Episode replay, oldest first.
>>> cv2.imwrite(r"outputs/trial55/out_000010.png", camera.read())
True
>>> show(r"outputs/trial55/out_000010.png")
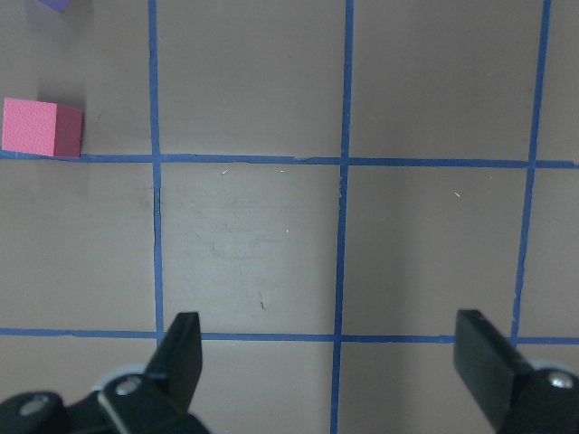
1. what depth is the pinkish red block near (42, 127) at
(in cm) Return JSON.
{"value_cm": 47.2}
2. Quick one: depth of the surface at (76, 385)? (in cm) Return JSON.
{"value_cm": 58.0}
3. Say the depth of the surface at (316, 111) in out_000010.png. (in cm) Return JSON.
{"value_cm": 53.0}
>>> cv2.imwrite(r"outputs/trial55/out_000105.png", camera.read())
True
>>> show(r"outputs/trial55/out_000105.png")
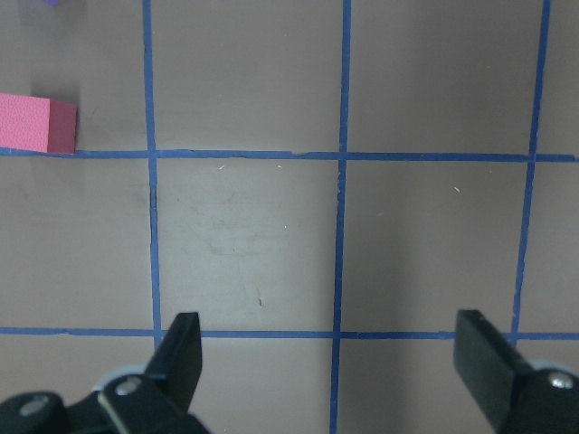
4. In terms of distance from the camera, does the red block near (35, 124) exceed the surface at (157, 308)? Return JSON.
{"value": false}
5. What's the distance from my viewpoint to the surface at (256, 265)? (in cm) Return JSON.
{"value_cm": 55.4}
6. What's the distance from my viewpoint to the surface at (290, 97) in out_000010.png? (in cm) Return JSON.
{"value_cm": 52.8}
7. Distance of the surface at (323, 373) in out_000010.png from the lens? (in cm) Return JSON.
{"value_cm": 58.1}
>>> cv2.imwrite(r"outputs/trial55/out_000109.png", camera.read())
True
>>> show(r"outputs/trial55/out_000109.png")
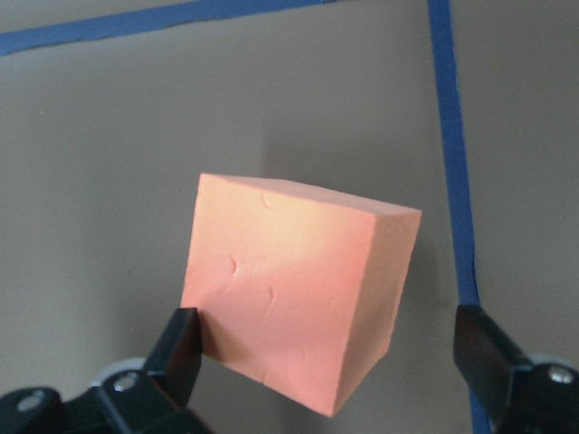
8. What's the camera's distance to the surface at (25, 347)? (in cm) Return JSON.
{"value_cm": 20.4}
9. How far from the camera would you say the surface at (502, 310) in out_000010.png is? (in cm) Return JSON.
{"value_cm": 57.0}
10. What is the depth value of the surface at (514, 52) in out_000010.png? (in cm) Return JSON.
{"value_cm": 52.1}
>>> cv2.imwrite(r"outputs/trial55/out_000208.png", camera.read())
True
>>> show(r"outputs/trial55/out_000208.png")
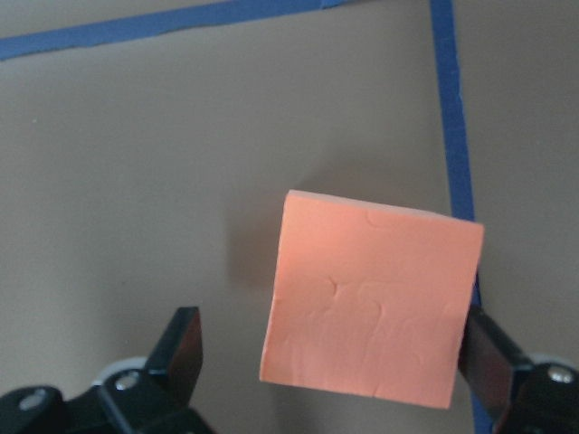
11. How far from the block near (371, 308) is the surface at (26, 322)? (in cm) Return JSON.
{"value_cm": 16.5}
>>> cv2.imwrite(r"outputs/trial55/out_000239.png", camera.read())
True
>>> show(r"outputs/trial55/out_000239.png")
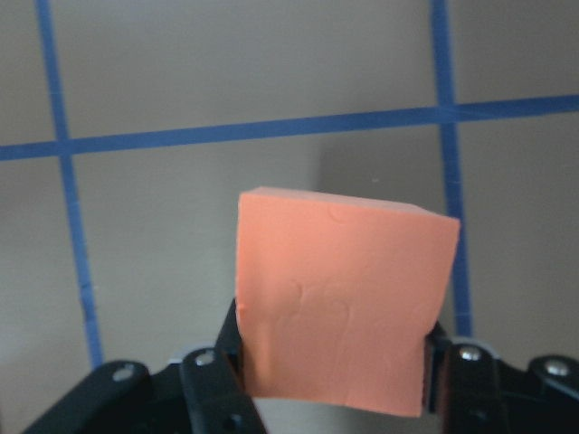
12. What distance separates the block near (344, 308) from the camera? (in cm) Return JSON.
{"value_cm": 13.8}
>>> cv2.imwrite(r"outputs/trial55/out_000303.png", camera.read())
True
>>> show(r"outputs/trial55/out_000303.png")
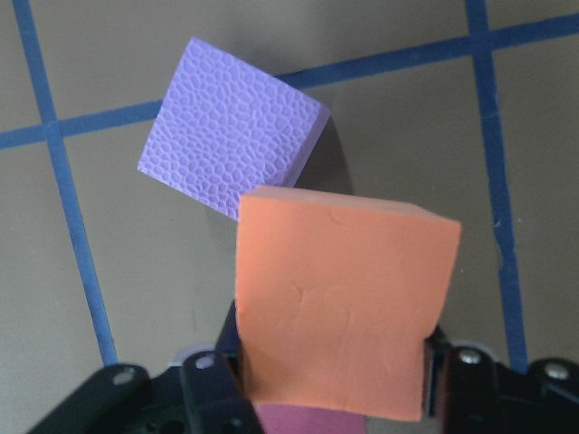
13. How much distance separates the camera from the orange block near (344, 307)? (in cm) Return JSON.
{"value_cm": 12.6}
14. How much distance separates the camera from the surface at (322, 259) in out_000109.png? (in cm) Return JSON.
{"value_cm": 12.4}
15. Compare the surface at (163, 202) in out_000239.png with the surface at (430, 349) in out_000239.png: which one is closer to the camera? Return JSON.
{"value": "surface at (430, 349) in out_000239.png"}
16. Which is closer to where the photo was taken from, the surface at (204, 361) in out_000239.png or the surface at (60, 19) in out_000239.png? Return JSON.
{"value": "surface at (204, 361) in out_000239.png"}
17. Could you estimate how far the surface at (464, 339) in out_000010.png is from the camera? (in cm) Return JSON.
{"value_cm": 13.6}
